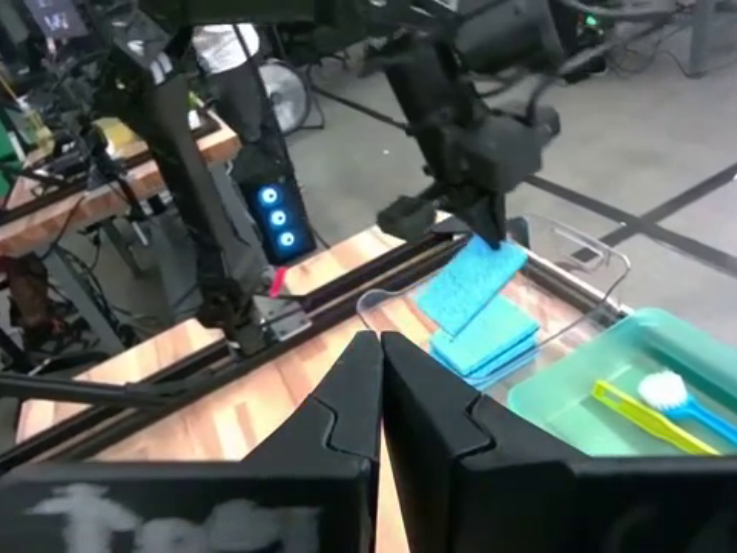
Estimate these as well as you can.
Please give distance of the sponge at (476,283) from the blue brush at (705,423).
about 23.2 cm
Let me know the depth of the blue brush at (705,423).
about 44.8 cm
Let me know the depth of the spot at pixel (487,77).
about 40.3 cm
